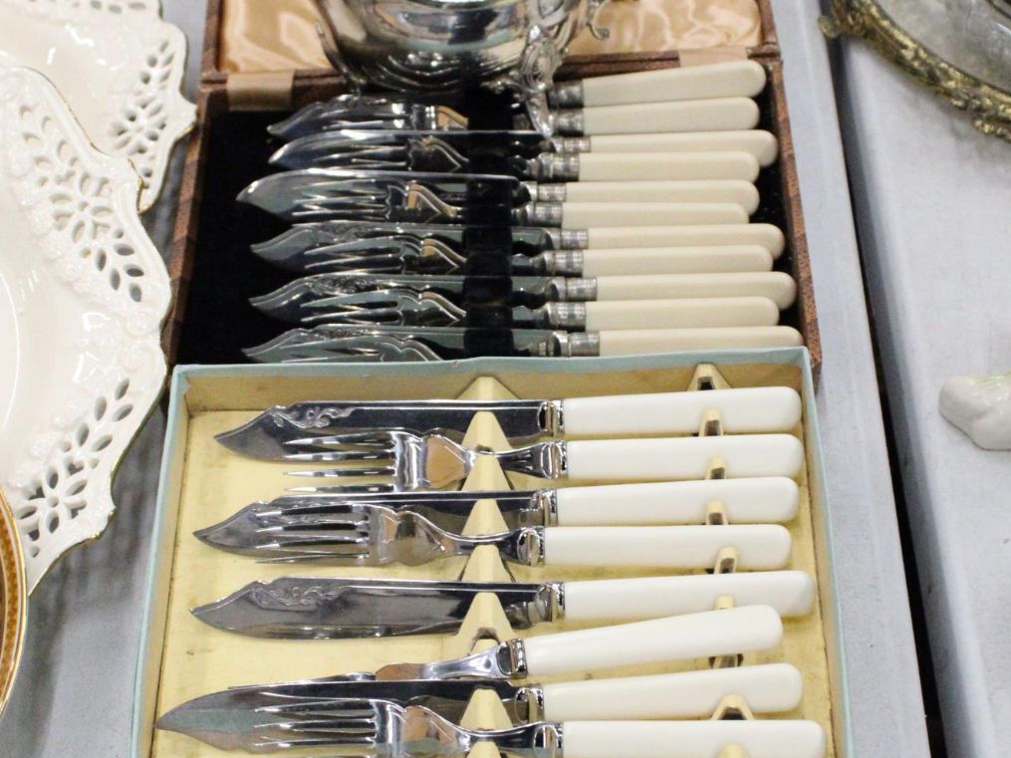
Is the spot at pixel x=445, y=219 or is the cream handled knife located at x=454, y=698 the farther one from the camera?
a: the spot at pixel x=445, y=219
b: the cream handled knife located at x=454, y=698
a
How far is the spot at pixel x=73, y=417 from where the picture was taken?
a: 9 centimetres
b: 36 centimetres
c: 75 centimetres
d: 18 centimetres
c
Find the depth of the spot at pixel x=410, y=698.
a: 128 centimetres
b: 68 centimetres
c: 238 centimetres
b
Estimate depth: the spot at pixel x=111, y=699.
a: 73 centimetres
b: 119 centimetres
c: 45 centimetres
a
